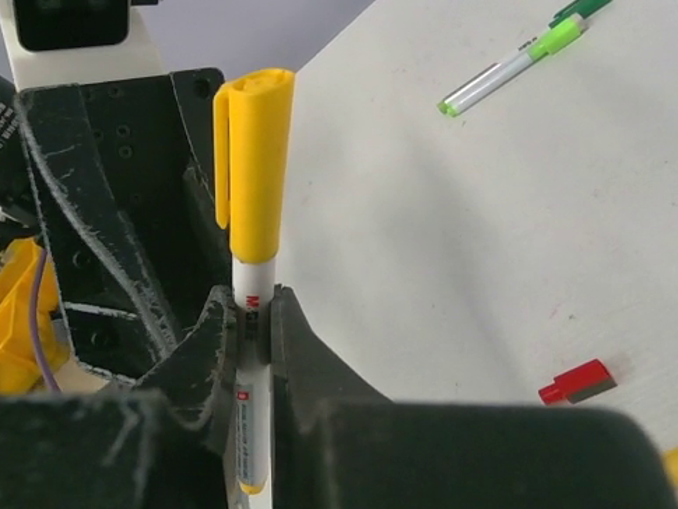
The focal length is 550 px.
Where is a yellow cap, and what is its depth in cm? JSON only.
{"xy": [252, 106], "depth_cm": 9.7}
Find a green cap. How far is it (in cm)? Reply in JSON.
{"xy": [587, 4], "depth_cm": 39.6}
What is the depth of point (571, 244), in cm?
32.1
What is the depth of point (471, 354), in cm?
33.0
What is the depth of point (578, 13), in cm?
39.9
